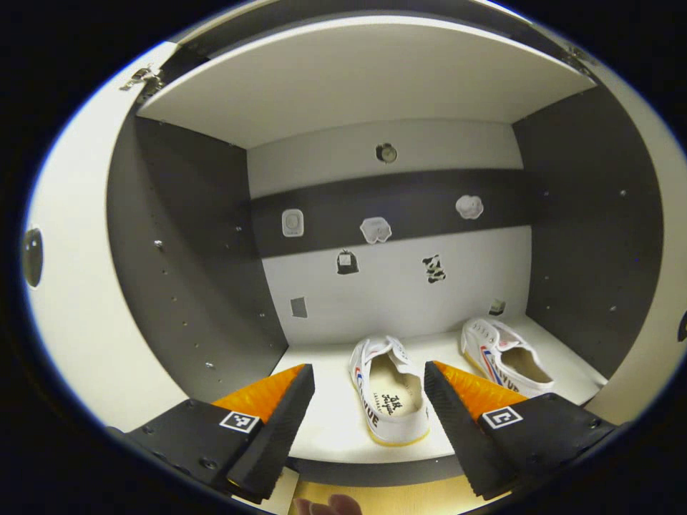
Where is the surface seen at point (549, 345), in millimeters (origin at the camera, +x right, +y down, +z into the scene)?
(323, 162, 226)

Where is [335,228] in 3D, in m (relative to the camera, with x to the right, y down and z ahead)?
(-0.012, -0.053, 0.363)

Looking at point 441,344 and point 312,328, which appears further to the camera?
point 312,328

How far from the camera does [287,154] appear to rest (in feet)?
1.132

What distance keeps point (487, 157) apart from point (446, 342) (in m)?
0.375

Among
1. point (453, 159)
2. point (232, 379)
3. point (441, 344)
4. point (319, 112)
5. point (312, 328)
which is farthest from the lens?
point (312, 328)

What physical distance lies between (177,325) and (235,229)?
7.59 inches

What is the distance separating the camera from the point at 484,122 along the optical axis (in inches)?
11.07

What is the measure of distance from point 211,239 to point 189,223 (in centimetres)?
4.6

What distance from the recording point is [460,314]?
367mm

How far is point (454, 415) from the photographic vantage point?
0.238 ft

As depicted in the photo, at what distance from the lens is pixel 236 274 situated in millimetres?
311

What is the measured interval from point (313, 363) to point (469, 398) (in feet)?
1.095

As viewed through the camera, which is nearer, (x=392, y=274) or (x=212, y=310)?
(x=212, y=310)

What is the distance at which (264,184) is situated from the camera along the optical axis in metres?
0.362

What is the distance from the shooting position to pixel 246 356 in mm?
284

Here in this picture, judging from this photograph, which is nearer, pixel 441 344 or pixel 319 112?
pixel 319 112

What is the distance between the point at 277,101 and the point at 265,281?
32.8 cm

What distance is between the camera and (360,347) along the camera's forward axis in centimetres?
32.2

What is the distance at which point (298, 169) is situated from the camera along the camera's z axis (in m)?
0.348

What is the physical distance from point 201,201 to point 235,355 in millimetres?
231

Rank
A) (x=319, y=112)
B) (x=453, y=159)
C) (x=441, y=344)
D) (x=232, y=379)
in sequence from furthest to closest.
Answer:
1. (x=441, y=344)
2. (x=453, y=159)
3. (x=319, y=112)
4. (x=232, y=379)

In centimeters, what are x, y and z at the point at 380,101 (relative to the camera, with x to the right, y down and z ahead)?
(4.4, -24.6, 24.5)
